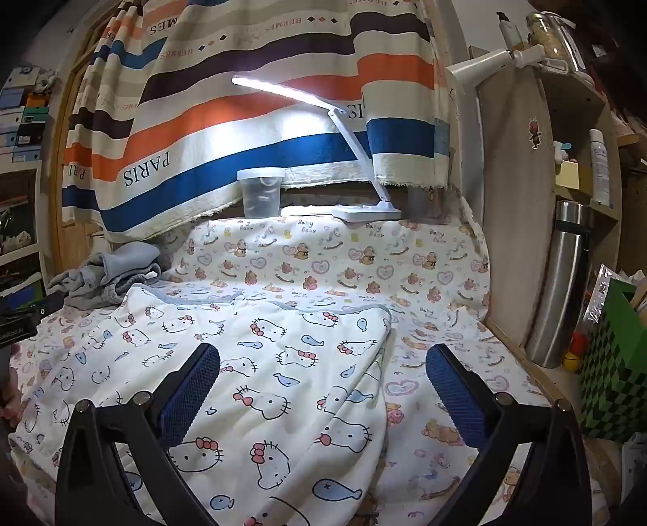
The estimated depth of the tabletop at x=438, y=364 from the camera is 92mm.
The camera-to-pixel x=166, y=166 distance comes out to 427mm.
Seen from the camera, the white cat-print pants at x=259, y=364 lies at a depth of 264mm.
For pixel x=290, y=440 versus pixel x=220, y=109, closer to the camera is pixel x=290, y=440.
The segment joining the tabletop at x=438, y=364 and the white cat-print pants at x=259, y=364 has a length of 221mm.
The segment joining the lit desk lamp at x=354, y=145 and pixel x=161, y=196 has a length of 422mm.
